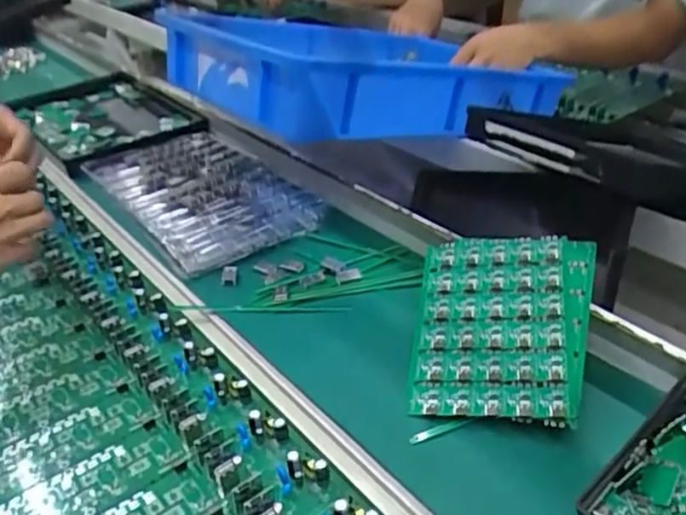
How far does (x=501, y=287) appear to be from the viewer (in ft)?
1.718

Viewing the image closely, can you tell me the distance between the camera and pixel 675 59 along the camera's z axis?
1.000 meters

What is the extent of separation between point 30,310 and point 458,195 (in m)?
0.477

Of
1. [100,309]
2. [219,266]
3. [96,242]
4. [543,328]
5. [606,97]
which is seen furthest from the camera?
[606,97]

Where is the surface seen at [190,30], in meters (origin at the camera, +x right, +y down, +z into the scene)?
(-0.241, -0.359, 1.018)

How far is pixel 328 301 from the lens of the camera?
60.1 cm

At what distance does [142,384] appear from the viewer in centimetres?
51.1

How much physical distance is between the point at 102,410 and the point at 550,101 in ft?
2.150

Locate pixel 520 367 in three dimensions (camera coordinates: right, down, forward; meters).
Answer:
(0.127, 0.079, 0.463)

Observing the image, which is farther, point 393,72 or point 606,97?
point 606,97

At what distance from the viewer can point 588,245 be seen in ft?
1.706

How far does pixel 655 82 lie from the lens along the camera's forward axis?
3.492 ft

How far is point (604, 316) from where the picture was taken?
1.575 feet

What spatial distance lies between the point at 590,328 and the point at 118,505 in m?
0.355

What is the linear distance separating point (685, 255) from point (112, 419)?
1.639 ft

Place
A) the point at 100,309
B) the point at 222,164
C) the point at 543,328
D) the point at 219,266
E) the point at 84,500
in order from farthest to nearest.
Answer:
the point at 222,164 > the point at 219,266 > the point at 100,309 > the point at 543,328 > the point at 84,500

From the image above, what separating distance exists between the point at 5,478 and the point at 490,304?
1.245 ft

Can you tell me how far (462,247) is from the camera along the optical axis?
22.35 inches

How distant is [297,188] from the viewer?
30.74 inches

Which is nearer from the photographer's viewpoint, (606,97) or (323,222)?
(323,222)

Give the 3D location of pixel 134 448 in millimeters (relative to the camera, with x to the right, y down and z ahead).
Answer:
(-151, 138, 465)

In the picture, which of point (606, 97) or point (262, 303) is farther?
point (606, 97)

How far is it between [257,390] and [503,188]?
36.1cm
